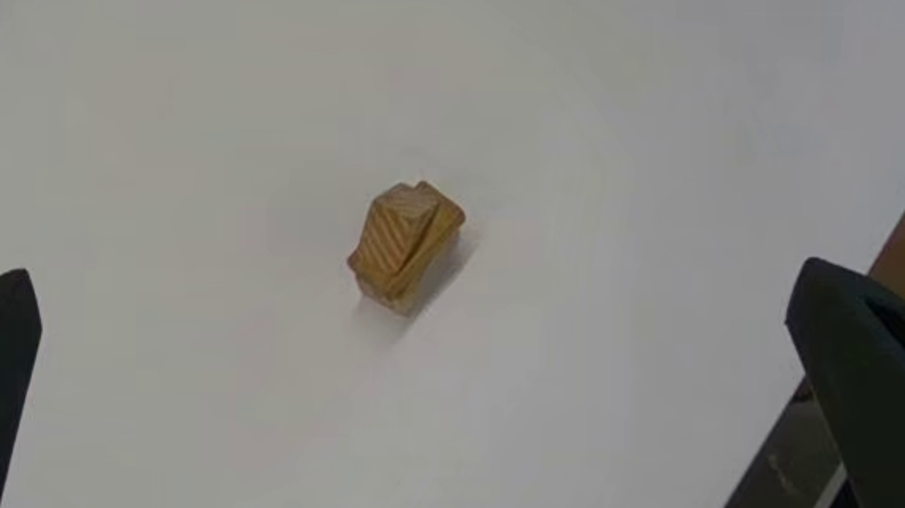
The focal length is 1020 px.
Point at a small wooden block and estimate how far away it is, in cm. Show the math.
Pixel: (411, 215)
Opposite edges: (369, 295), (434, 186)
Apparent span = √((434 − 369)² + (295 − 186)²) = 127 px
Physical span ≈ 6.6 cm
Depth = focal length × physical span / apparent span = 1020 × 6.6 / 127 = 53.0 cm
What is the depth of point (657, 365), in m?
0.535
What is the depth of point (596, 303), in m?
0.550
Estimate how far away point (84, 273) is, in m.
0.606
